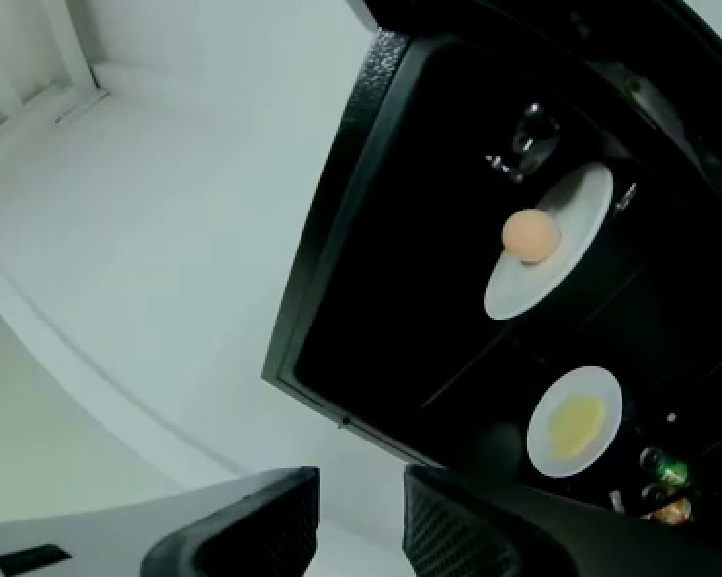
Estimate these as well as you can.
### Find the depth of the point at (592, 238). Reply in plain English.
The point at (592, 238) appears at a camera distance of 15.1 cm.

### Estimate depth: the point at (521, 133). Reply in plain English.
The range from the camera to the point at (521, 133) is 17.0 cm.

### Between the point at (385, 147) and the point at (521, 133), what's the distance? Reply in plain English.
Going straight from the point at (385, 147) to the point at (521, 133) covers 9.1 cm.

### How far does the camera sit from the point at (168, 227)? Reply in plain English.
In this image, the depth of the point at (168, 227) is roughly 82.6 cm.

